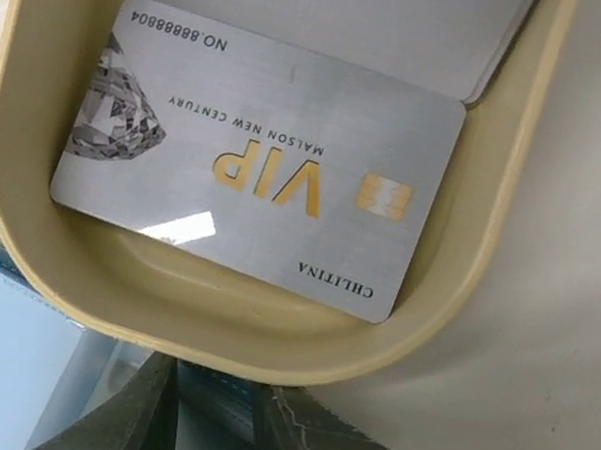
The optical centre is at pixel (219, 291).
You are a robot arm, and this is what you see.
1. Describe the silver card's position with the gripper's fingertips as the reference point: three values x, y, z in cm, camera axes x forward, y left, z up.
(-1.1, -1.0, 5.0)
